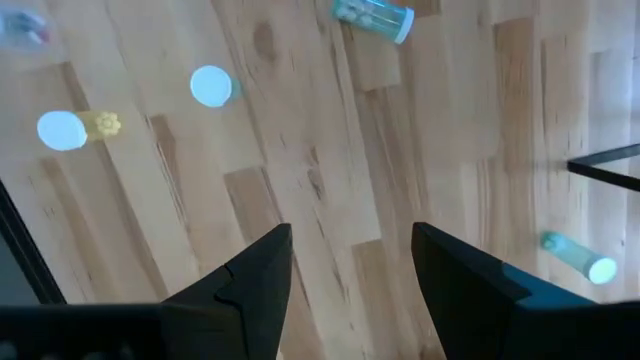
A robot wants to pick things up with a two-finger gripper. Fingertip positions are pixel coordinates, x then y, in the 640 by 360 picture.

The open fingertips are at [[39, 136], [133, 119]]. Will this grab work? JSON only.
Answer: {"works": true}

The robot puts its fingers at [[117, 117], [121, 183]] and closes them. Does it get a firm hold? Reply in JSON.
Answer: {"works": false, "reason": "slips"}

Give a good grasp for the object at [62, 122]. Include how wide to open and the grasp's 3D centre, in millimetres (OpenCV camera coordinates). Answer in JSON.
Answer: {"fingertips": [[75, 86], [92, 165]], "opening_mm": 60, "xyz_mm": [-185, -41, 243]}

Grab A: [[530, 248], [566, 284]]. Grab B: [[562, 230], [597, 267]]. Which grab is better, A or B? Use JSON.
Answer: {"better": "B", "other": "slips"}

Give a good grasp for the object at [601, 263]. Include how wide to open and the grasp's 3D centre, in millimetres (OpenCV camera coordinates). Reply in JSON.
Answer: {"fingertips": [[559, 273], [590, 235]], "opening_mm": 47, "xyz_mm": [243, 72, 316]}

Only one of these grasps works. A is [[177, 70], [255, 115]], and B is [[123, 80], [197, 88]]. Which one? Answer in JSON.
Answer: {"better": "A", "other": "finger_hits_object"}

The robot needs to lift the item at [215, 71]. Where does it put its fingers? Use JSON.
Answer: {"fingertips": [[218, 54], [222, 118]]}

